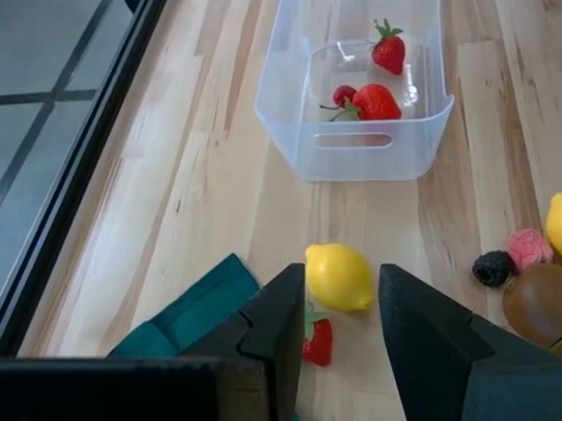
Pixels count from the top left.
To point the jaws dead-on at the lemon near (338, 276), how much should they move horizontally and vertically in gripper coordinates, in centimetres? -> right by 0.5 centimeters, then down by 7.1 centimeters
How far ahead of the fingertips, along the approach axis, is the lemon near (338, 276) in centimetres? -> 13.4 centimeters
